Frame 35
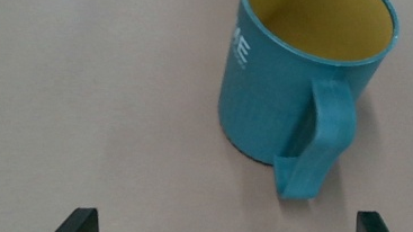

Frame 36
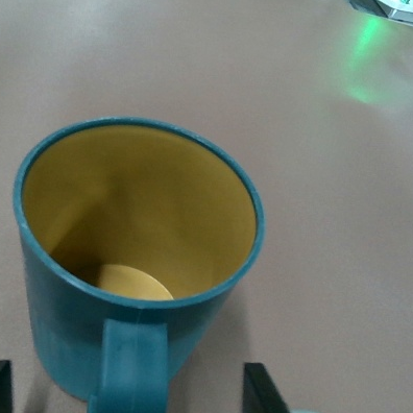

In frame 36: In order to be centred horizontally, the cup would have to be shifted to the right.
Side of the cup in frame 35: right.
